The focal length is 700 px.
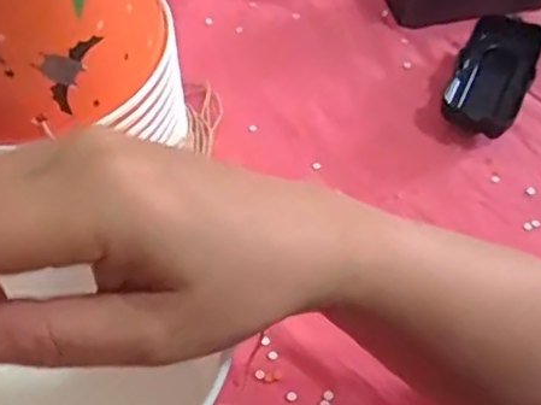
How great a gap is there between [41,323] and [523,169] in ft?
1.295

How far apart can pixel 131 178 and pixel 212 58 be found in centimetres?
39.0

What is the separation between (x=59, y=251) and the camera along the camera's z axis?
164mm

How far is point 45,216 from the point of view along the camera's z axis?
0.162 m

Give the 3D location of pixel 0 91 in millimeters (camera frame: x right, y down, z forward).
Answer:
(-121, -50, 315)

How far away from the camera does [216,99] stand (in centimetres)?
52.0

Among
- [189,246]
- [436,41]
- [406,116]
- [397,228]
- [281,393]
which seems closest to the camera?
[189,246]

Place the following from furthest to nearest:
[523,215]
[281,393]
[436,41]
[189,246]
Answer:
[436,41]
[523,215]
[281,393]
[189,246]

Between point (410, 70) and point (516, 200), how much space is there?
0.437 ft

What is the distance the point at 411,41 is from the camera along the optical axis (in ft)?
1.880

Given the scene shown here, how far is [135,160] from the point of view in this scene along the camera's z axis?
175 mm

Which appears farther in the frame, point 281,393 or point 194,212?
point 281,393

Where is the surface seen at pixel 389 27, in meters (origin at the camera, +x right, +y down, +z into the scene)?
(0.095, -0.139, 0.586)

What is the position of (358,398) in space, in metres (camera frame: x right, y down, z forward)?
(0.048, 0.108, 0.376)

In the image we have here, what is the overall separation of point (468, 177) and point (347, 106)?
0.104m

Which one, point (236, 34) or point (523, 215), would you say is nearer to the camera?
point (523, 215)

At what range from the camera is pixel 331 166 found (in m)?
0.492

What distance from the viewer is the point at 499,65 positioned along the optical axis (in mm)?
540

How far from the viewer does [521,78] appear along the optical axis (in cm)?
52.7

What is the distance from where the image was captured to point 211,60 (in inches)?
21.48

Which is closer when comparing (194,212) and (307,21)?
(194,212)

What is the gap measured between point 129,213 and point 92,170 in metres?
0.014

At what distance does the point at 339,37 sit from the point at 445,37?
0.275 ft
